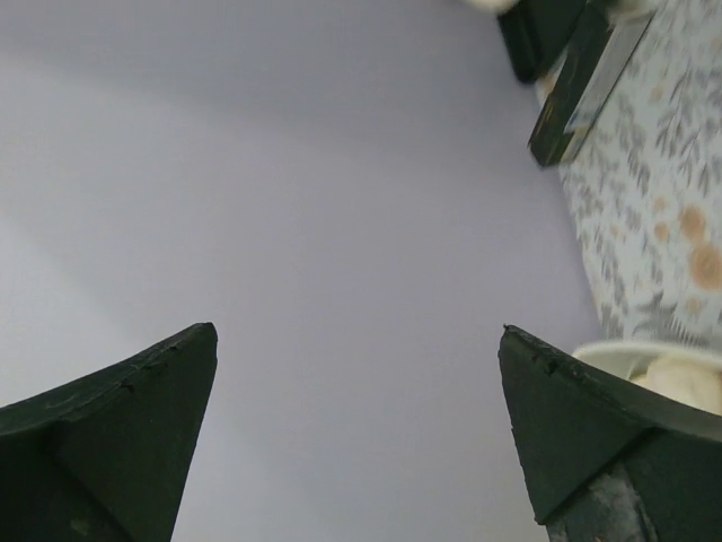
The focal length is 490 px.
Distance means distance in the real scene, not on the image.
Straight-line distance, the spot at pixel (174,466) to the spot at pixel (609,223): 54 cm.
From the lens, the spot at pixel (609,223) is about 53 cm away.
From the lens, the spot at pixel (256,394) is about 55 cm away.
Relative to the camera, the spot at pixel (317,405) sits at a depth of 55 cm.
Of the spot at pixel (45,261) and the spot at pixel (174,466), the camera is farther from the spot at pixel (45,261).
Relative to the camera, the spot at pixel (247,160) sits at a depth of 60 cm.
A string stretched from the spot at pixel (200,491) to the spot at pixel (256,394) would measure 12 cm.
